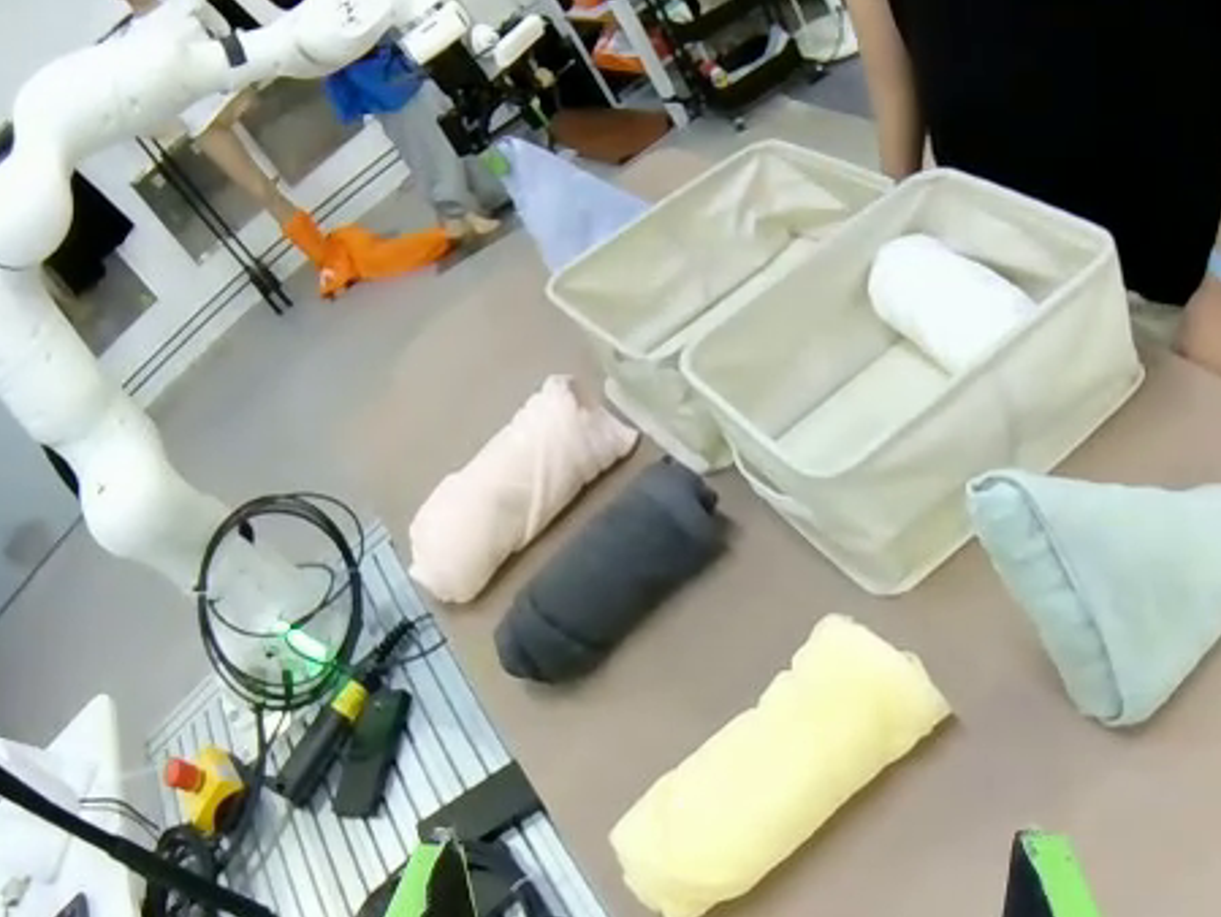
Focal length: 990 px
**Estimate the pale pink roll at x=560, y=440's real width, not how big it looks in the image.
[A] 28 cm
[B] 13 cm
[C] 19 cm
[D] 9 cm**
[D]

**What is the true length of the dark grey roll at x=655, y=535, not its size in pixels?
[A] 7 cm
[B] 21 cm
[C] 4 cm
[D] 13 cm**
[B]

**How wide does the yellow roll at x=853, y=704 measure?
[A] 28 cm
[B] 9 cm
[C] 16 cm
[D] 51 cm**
[B]

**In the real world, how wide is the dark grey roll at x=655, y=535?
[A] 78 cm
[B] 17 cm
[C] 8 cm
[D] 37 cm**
[C]

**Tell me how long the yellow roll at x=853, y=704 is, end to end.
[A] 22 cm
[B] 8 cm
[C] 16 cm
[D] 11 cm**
[A]

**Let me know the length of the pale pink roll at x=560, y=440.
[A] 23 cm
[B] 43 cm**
[A]

